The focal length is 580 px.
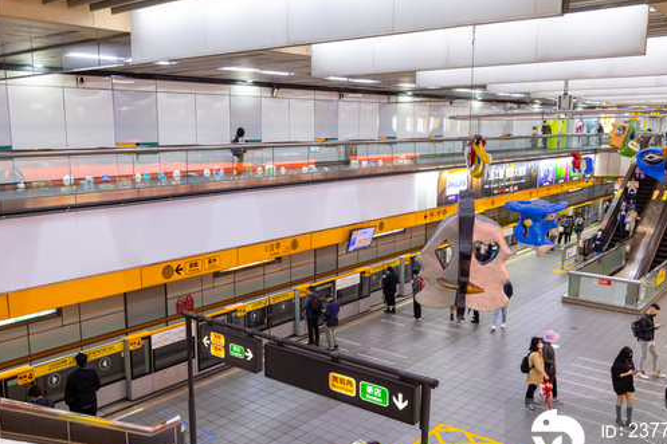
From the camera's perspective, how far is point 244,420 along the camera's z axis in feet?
31.4

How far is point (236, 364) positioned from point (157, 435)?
156cm

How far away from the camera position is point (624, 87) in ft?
47.9

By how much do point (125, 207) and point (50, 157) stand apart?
1.33 metres

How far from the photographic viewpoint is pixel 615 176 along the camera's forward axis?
28168 millimetres

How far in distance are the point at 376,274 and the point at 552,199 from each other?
11445 mm

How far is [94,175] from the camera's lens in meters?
8.26

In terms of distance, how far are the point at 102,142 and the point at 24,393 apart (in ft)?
26.1

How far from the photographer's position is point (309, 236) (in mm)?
12123

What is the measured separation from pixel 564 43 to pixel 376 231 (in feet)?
21.7

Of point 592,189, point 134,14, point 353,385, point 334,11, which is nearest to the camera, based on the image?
point 353,385

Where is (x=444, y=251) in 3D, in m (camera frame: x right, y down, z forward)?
(2.65, 0.72, 14.02)

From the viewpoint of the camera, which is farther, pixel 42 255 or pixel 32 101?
pixel 32 101

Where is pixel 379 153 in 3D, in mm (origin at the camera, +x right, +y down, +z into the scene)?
(1056, -1610, 13772)

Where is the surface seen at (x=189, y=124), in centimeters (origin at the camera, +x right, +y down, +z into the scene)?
(-427, -290, 1691)

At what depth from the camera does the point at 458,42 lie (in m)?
9.46

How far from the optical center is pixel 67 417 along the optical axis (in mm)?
5446

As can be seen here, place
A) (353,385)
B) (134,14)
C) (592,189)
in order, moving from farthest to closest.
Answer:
1. (592,189)
2. (134,14)
3. (353,385)

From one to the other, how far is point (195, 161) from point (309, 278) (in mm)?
5732

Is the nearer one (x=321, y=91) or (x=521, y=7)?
(x=521, y=7)

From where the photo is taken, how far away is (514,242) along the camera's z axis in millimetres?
24735

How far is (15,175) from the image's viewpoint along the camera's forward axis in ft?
24.1

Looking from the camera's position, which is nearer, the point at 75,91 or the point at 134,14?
the point at 134,14
